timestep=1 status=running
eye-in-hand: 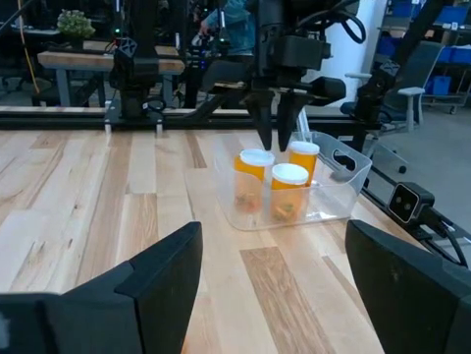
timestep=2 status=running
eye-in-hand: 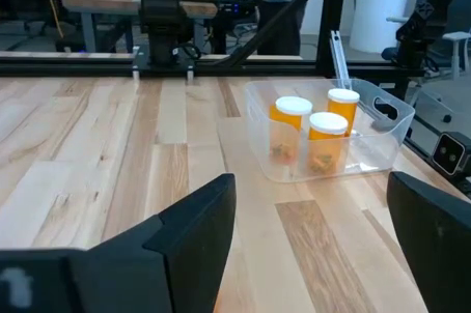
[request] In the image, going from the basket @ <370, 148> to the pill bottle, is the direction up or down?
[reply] Up
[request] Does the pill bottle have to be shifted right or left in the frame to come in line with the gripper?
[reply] Left
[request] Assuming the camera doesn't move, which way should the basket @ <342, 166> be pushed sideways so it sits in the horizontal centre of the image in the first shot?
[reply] Left
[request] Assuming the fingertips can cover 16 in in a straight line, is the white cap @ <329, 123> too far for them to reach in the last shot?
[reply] No
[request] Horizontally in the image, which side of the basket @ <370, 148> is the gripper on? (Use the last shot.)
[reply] Left
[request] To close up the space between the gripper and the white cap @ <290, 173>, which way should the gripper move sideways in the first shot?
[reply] Right
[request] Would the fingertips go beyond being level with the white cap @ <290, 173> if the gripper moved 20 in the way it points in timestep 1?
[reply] Yes
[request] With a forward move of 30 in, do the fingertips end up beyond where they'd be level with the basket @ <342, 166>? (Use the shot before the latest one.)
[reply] Yes
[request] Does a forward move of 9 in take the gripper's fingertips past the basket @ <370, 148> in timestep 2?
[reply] No
